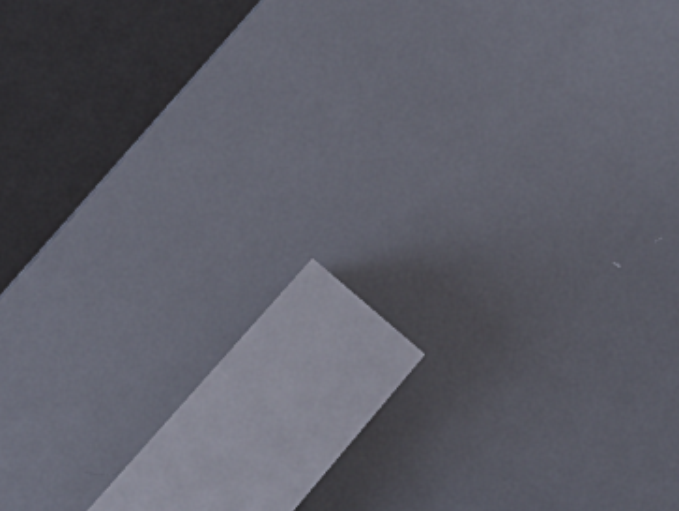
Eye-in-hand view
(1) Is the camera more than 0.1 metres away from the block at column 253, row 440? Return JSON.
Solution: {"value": true}
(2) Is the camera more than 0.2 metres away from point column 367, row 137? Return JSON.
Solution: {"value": true}
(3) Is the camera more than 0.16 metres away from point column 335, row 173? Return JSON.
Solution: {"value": true}
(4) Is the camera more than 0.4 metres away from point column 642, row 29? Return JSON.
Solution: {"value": false}
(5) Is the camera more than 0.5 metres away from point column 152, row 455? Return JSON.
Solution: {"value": false}
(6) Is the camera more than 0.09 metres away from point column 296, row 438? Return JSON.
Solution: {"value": true}
